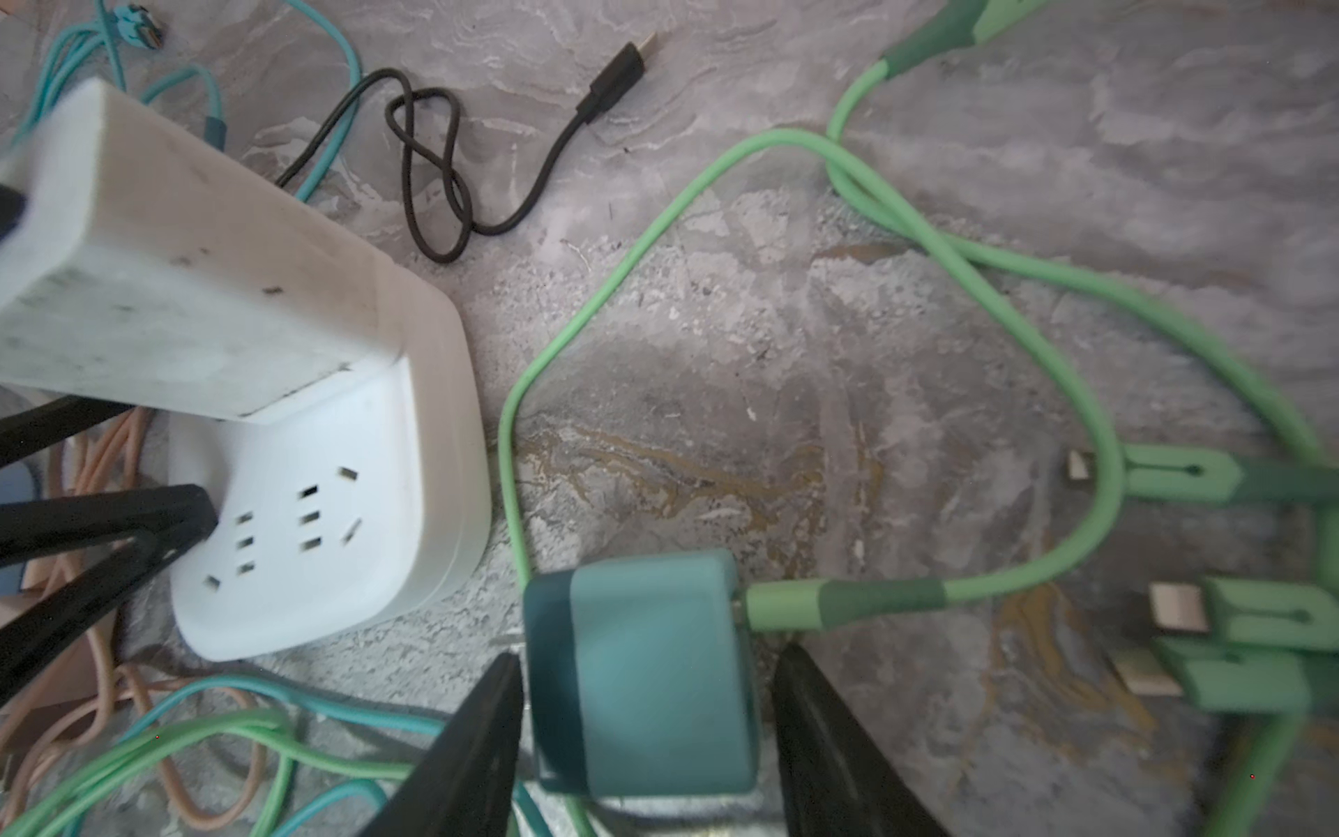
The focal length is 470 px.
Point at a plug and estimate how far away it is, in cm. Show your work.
Location: (625, 71)
Opposite edges: (583, 115), (656, 36)
Size in the image = √((656 - 583)² + (115 - 36)²) = 108 px
Real size ≈ 3.3 cm
Depth = focal length × real size / size in the image = 470 × 3.3 / 108 = 14.4 cm
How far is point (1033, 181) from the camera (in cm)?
10.3
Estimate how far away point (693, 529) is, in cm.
11.8
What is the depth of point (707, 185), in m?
0.125
